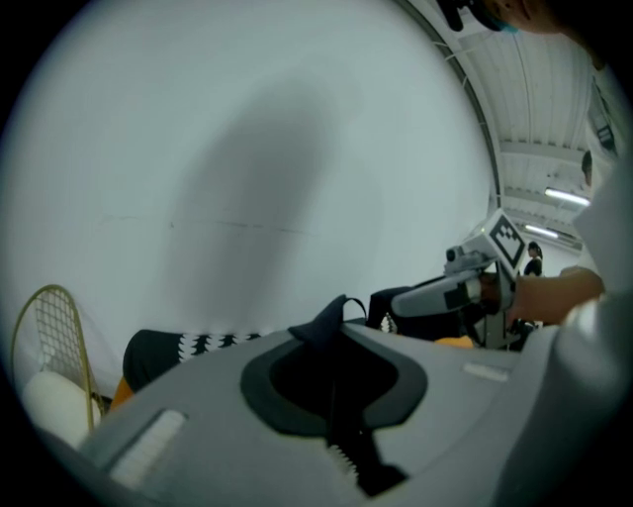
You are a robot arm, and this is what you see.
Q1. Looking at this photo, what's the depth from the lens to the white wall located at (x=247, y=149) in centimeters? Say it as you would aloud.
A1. Twenty-nine centimetres.

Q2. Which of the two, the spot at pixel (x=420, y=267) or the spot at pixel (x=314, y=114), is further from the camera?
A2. The spot at pixel (x=420, y=267).

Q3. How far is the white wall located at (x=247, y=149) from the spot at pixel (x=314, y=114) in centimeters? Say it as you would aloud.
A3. Twenty-one centimetres.

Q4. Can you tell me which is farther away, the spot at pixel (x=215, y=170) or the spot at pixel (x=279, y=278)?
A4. The spot at pixel (x=279, y=278).

